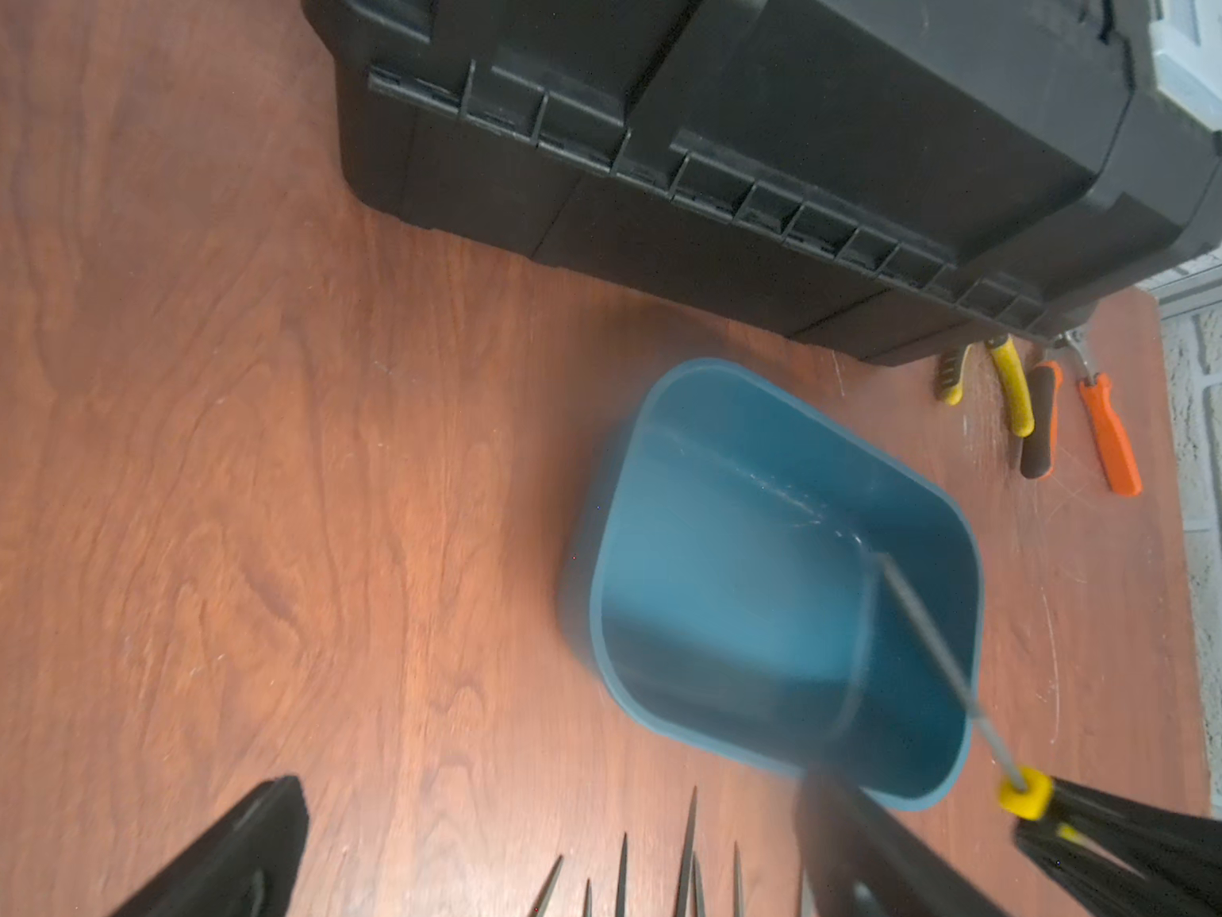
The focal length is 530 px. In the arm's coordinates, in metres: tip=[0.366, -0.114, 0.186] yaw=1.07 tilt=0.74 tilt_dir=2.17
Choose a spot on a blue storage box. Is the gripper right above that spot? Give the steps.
Blue storage box: at (733, 617)
Going straight down, the gripper lands at: (417, 660)
Error right in the picture ≈ 0.183 m
Error up in the picture ≈ 0.015 m
Picture right, in the arm's axes = (cos(yaw), sin(yaw)) = (cos(1.07), sin(1.07)) = (0.480, 0.877)
Picture up, in the arm's axes = (-sin(yaw), cos(yaw)) = (-0.877, 0.480)
Move = error right × picture right + error up × picture up = 0.183 × (0.480, 0.877) + 0.015 × (-0.877, 0.480) = (0.075, 0.168) m
New position = tip + move = (0.366, -0.114) + (0.075, 0.168) = (0.441, 0.054) m
Distance to move = √(0.075² + 0.168²) = 0.184 m
Lined up (within 0.02 m)? 0.184 ≥ 0.02, so no
